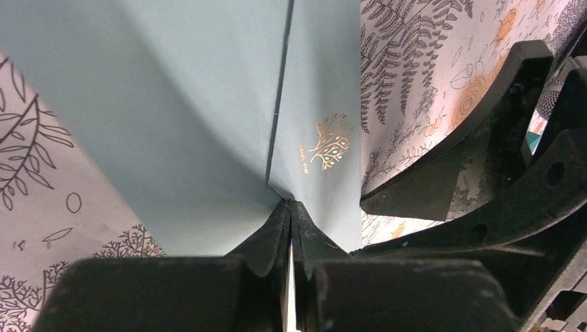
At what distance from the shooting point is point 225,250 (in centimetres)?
14.2

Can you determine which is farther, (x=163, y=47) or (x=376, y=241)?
(x=376, y=241)

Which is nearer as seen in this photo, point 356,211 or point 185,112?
point 185,112

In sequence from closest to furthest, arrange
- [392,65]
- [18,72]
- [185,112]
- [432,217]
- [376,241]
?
[18,72]
[185,112]
[392,65]
[432,217]
[376,241]

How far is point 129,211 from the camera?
10.4 cm

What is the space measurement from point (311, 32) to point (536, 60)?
0.294ft

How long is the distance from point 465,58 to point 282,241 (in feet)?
0.582

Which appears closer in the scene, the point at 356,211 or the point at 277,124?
the point at 277,124

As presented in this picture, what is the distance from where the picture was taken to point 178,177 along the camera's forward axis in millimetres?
110

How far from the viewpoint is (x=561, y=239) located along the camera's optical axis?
3.65 inches

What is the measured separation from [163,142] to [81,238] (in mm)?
42

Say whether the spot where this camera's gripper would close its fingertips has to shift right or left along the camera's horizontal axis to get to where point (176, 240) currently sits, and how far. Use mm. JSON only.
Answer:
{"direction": "left", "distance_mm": 47}

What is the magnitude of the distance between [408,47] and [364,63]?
0.032 metres

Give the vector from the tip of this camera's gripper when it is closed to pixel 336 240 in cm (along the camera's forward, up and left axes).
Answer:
(4.9, -2.9, -3.0)

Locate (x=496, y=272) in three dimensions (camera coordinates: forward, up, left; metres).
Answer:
(0.124, -0.044, -0.085)

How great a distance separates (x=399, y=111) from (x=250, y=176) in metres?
0.099

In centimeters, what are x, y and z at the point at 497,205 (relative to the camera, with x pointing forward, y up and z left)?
(10.3, -1.2, -7.1)

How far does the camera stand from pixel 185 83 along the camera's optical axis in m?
0.095

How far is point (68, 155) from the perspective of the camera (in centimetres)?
8.5

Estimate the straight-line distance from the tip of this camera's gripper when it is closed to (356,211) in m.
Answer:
0.065

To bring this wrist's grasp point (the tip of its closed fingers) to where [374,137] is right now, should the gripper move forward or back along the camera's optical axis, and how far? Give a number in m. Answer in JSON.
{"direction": "forward", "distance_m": 0.022}

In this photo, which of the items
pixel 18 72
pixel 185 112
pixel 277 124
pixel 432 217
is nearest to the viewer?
pixel 18 72

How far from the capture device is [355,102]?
14.7 centimetres

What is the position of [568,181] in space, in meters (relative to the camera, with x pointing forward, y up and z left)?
(0.078, -0.003, -0.072)

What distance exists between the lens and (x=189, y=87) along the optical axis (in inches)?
3.81

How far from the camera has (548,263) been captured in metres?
0.099

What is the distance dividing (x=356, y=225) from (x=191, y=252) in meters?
0.116
